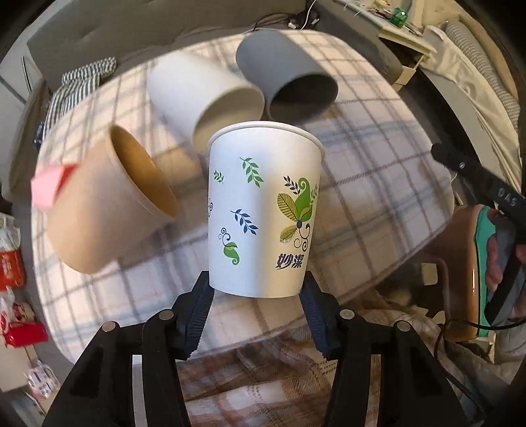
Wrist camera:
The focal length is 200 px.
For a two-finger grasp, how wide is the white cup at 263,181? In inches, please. 2.1
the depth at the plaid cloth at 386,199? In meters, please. 0.167
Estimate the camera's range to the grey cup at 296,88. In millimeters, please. 171
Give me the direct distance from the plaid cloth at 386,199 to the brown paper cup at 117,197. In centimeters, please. 21.6
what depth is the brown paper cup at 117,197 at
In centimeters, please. 8.9
